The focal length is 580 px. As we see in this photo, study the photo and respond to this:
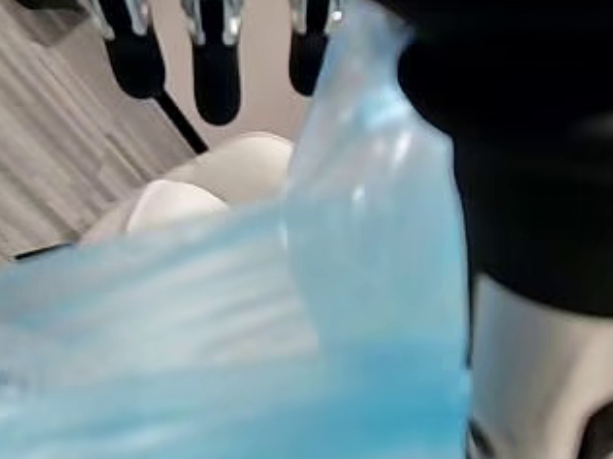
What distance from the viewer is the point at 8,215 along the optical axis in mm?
1068

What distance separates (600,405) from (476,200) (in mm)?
29

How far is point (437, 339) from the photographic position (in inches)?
6.43

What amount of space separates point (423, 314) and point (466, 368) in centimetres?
1.8

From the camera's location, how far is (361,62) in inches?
5.94

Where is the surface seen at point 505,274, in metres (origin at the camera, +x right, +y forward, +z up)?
(0.021, 0.063, -0.005)

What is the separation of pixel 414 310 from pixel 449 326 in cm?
1.1

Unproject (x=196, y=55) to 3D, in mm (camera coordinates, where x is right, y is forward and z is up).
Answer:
(-28, 149, 45)

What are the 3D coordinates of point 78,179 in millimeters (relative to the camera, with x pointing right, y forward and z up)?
(-527, 1336, 118)

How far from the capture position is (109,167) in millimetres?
1498

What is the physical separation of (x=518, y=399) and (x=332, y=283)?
0.087 meters

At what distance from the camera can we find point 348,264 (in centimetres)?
15.9

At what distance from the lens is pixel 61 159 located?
4.270 feet

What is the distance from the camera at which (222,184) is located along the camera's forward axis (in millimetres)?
912

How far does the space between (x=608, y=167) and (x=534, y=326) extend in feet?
0.074

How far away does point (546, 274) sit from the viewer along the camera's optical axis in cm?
5.9

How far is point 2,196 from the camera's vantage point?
106.8 cm
